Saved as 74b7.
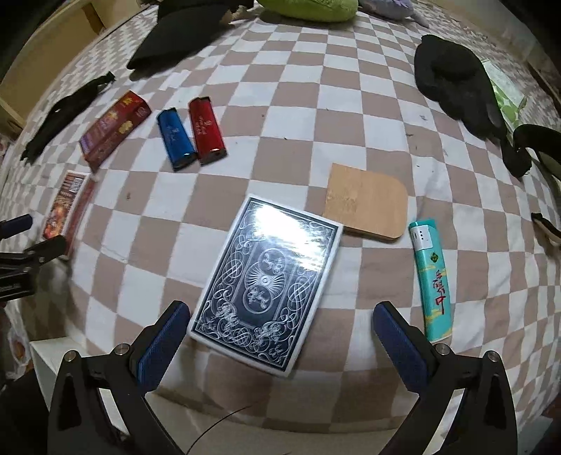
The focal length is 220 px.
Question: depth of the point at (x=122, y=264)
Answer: 0.127 metres.

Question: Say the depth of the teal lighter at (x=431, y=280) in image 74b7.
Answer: 0.109 metres.

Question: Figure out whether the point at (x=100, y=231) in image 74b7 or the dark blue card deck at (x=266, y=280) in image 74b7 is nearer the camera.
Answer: The dark blue card deck at (x=266, y=280) in image 74b7.

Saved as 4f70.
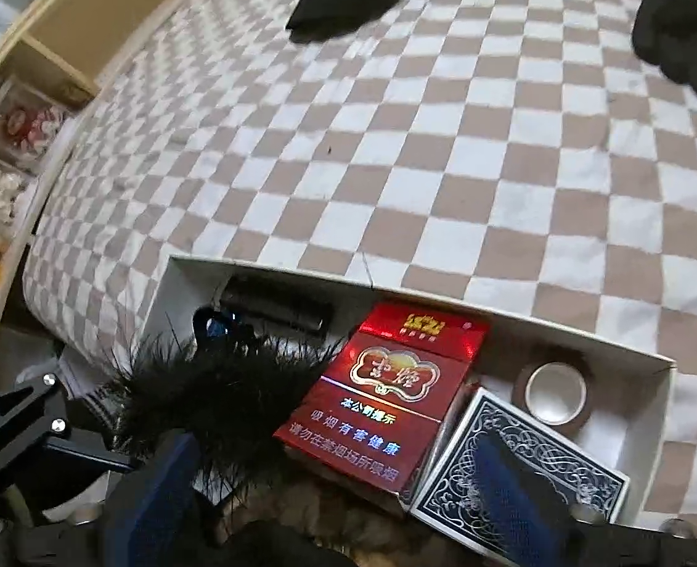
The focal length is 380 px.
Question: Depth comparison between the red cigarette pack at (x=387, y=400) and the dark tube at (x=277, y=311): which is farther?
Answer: The dark tube.

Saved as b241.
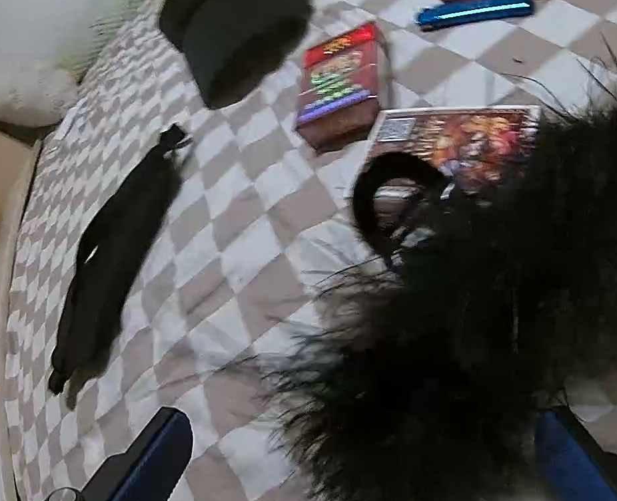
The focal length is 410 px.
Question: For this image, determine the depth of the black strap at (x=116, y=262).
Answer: 0.306 metres.

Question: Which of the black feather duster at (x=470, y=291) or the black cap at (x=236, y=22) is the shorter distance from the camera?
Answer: The black feather duster.

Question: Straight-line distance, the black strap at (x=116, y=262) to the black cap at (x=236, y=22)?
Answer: 0.237 metres.

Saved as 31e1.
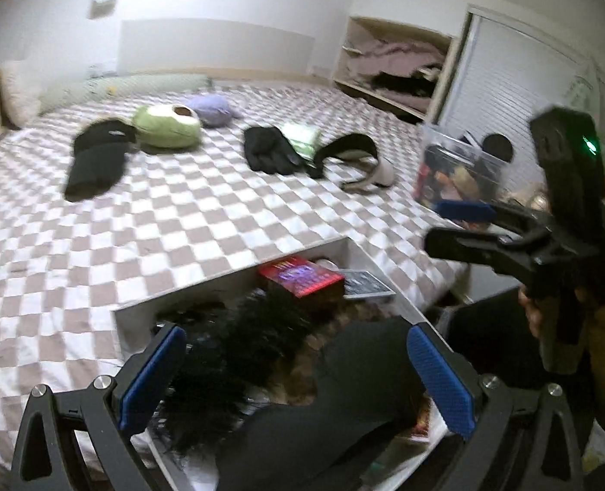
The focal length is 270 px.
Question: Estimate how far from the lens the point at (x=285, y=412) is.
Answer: 0.167 metres.

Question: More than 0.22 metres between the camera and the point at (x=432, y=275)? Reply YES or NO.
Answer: YES.

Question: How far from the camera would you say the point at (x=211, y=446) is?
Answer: 0.167 metres.

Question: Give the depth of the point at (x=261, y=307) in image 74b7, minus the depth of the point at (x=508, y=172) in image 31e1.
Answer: -0.345 metres.

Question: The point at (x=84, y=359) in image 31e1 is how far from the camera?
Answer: 0.181 metres.

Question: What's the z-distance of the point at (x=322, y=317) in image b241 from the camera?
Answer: 0.185 metres.

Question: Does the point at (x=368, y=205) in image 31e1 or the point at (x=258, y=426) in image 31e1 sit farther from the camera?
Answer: The point at (x=368, y=205) in image 31e1.

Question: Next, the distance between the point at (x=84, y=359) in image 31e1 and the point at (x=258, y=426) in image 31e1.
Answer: 0.190 metres.

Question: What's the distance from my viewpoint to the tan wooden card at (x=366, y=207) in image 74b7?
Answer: 0.124 metres.

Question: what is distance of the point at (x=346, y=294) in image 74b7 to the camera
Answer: 0.117 metres.

